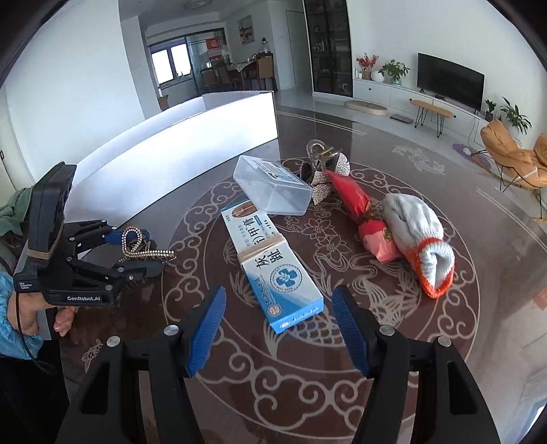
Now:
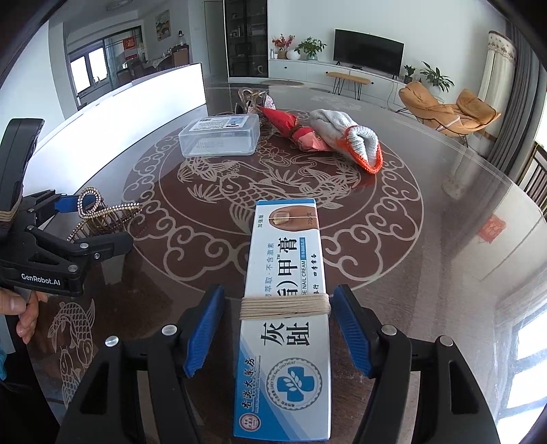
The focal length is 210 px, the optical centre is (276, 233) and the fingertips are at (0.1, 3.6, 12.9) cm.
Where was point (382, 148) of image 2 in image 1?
[456, 256]
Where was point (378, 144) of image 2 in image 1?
[453, 264]
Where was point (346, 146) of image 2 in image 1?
[415, 263]
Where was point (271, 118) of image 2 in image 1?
[340, 194]
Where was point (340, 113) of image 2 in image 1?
[419, 210]
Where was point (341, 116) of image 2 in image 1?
[420, 216]
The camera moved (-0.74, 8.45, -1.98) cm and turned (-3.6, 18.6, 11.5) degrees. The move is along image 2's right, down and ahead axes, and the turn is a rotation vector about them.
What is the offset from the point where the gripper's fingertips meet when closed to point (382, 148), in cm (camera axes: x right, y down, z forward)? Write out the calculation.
In image 1: (456, 256)
Lens distortion: too large to triangulate
Depth by eye ≈ 24.5 cm
Right of the camera ≈ 14.5 cm
Down from the camera ≈ -11.8 cm
From the fingertips = (right, down, depth) - fingertips = (14.5, -11.8, 24.5) - (0.1, 3.6, 12.9) = (14.4, -15.4, 11.6) cm
Would closing now pinch that exact spot? no
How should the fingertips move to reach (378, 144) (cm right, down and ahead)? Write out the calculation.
In image 1: (453, 264)
Lens distortion: too large to triangulate
Depth by eye ≈ 18.5 cm
Right of the camera ≈ 10.5 cm
Down from the camera ≈ -9.2 cm
From the fingertips = (right, down, depth) - fingertips = (10.5, -9.2, 18.5) - (0.1, 3.6, 12.9) = (10.4, -12.8, 5.6) cm
Would closing now pinch that exact spot? no
